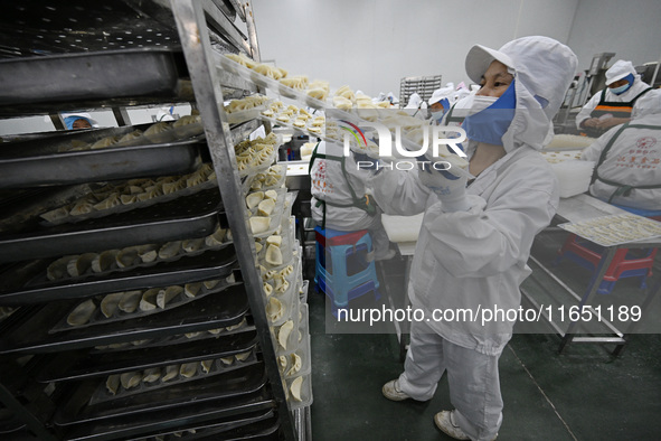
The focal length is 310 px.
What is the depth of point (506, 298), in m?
0.894
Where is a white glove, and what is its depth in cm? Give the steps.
Pixel: (446, 188)
Edge pixels: (418, 169), (470, 207)
Size in pixels = sqrt((470 - 418)^2 + (207 - 169)^2) = 64 px
Actual size ≈ 15.5 cm
Depth = focal length * actual size / size in pixels = 310 * 15.5 / 64 = 75.1 cm
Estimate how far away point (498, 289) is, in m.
0.881
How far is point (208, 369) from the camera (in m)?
0.739
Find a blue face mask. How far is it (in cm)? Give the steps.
Pixel: (492, 119)
Edge pixels: (472, 139), (516, 94)
Size in pixels = sqrt((516 - 472)^2 + (139 - 94)^2) = 63 px
Actual size ≈ 17.4 cm
Depth = focal length * actual size / size in pixels = 310 * 17.4 / 63 = 85.6 cm
